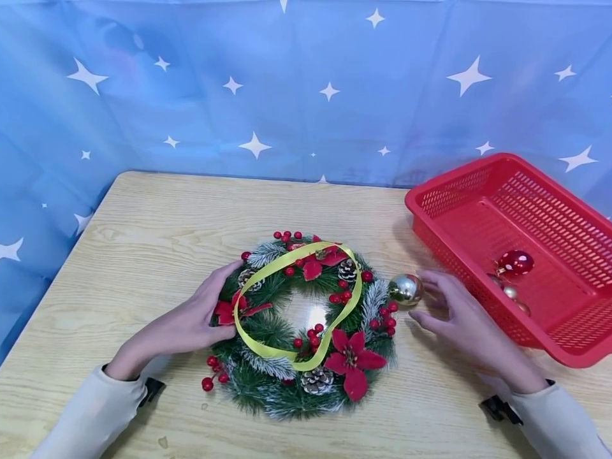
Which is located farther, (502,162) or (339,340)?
(502,162)

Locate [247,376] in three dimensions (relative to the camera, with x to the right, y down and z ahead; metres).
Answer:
(-0.077, 0.216, 0.398)

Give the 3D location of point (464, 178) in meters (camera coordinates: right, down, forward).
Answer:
(0.295, -0.105, 0.554)

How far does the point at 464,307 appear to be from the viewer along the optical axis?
1.347ft

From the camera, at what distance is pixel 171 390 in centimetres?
43.8

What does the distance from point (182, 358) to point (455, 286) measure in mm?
428

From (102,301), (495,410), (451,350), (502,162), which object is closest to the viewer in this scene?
(495,410)

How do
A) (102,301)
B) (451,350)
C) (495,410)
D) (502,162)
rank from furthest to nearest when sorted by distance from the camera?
1. (502,162)
2. (102,301)
3. (451,350)
4. (495,410)

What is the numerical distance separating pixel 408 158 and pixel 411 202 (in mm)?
145

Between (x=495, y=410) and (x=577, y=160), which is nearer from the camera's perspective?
(x=495, y=410)

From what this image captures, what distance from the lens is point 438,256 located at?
55.1 cm

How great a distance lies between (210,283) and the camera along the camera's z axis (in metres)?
0.434

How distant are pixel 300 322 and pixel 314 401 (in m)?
0.133

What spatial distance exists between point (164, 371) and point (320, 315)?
25.4 cm

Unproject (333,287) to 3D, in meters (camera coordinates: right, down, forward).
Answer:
(0.047, 0.109, 0.513)

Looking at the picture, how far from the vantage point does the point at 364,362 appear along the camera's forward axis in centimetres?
39.3

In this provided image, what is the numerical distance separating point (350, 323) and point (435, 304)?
169mm

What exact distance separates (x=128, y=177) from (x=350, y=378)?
2.090 ft

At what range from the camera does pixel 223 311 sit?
0.432 meters

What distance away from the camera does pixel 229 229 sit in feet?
1.959

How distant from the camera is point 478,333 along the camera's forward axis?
0.389 m

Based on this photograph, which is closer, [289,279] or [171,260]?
[289,279]

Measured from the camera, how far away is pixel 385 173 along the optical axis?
630 mm
